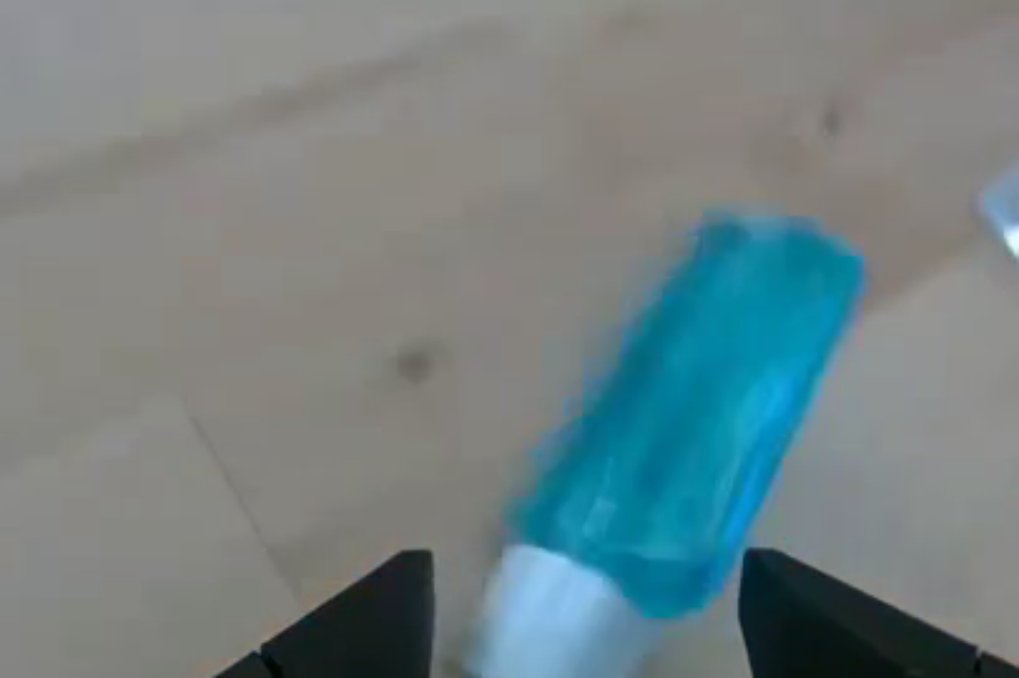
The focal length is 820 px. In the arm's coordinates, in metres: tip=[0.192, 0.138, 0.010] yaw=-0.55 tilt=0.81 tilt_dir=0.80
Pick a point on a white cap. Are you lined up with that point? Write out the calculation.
White cap: pixel (540, 649)
Going straight down, the gripper lands at: (572, 586)
Gap right in the picture ≈ -0.003 m
Gap up in the picture ≈ -0.008 m
Picture right, in the arm's axes = (cos(yaw), sin(yaw)) = (cos(-0.55), sin(-0.55)) = (0.853, -0.523)
Picture up, in the arm's axes = (-sin(yaw), cos(yaw)) = (0.523, 0.853)
Move = gap right · picture right + gap up · picture up = -0.003 · (0.853, -0.523) + (-0.008) · (0.523, 0.853) = (-0.007, -0.005) m
New position = tip + move = (0.192, 0.138) + (-0.007, -0.005) = (0.185, 0.133) m
Length of the move = √((-0.007)² + (-0.005)²) = 0.009 m
Lined up (within 0.02 m)? 0.009 < 0.02, so yes
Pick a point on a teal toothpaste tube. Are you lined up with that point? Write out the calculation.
Teal toothpaste tube: pixel (688, 415)
Going straight down, the gripper lands at: (572, 586)
Gap right in the picture ≈ 0.018 m
Gap up in the picture ≈ 0.026 m
Picture right, in the arm's axes = (cos(yaw), sin(yaw)) = (cos(-0.55), sin(-0.55)) = (0.853, -0.523)
Picture up, in the arm's axes = (-sin(yaw), cos(yaw)) = (0.523, 0.853)
Move = gap right · picture right + gap up · picture up = 0.018 · (0.853, -0.523) + 0.026 · (0.523, 0.853) = (0.029, 0.013) m
New position = tip + move = (0.192, 0.138) + (0.029, 0.013) = (0.221, 0.151) m
Length of the move = √(0.029² + 0.013²) = 0.032 m
Lined up (within 0.02 m)? 0.032 ≥ 0.02, so no
